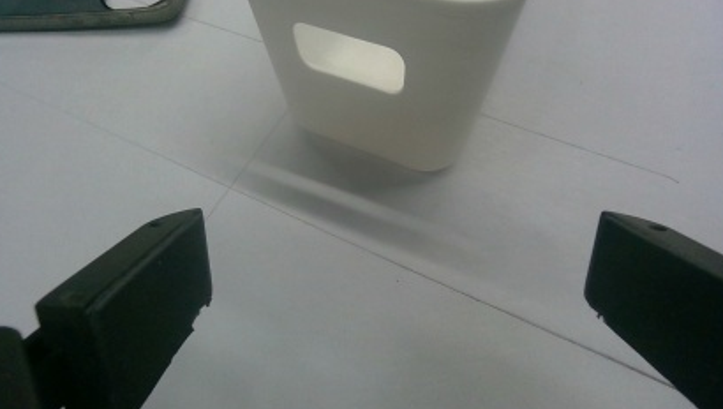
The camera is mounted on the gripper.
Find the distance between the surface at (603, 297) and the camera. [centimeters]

8.6 centimeters

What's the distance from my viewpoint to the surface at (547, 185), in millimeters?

181 millimeters

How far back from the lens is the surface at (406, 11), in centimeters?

10.3 centimeters

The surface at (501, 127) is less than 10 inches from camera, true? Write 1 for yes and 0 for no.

1

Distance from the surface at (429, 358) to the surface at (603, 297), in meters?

0.077 meters

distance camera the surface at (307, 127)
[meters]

0.189 meters

